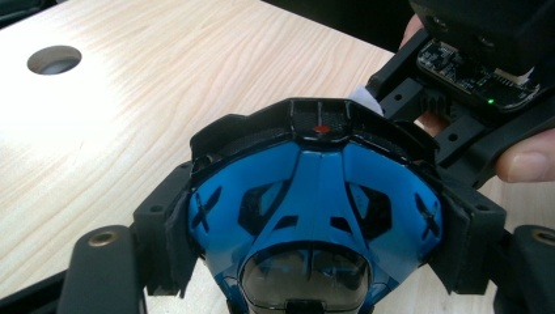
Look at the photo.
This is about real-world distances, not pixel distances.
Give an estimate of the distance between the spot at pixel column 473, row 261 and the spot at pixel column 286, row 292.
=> about 47 millimeters
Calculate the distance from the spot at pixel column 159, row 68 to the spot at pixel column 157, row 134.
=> about 92 millimeters
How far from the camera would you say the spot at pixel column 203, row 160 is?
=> about 78 millimeters
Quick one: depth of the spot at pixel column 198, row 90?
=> about 298 millimeters
